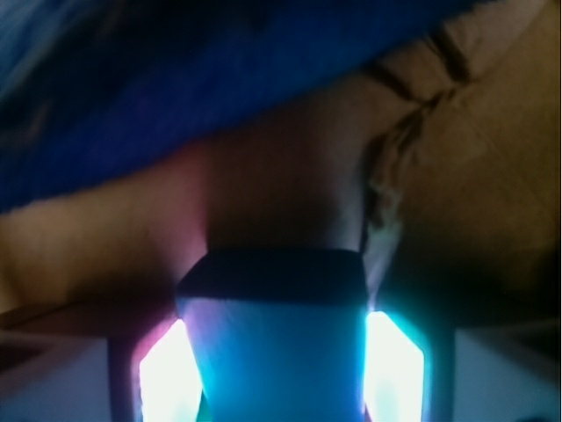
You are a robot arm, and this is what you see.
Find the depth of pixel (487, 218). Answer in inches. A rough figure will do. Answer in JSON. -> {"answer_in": 2}
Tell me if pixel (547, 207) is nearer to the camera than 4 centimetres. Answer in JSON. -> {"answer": false}
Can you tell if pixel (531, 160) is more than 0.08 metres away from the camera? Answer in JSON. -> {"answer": false}
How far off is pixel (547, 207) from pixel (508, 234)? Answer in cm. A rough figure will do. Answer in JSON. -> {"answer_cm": 1}
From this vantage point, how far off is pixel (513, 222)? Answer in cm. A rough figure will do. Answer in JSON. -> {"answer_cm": 6}
